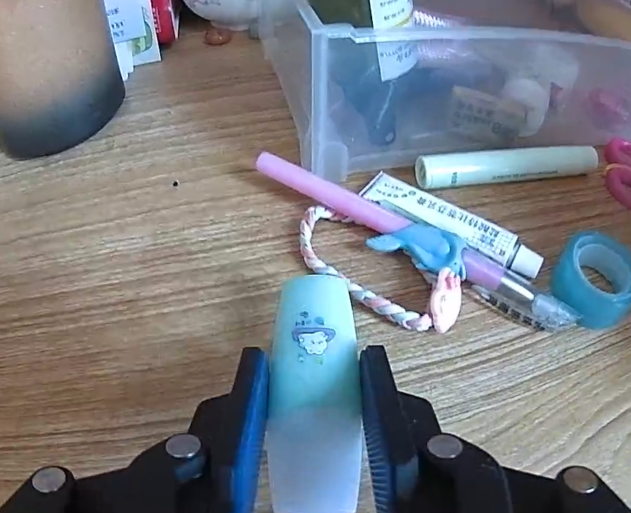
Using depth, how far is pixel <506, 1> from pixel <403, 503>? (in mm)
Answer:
Around 361 millimeters.
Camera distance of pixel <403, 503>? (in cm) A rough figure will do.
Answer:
Around 7 centimeters.
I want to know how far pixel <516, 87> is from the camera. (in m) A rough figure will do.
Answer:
Around 0.18 meters.
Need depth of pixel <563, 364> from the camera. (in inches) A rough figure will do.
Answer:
Around 6 inches.
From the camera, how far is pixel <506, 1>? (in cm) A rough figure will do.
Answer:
Around 29 centimeters.
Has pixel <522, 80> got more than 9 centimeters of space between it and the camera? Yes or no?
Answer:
Yes.
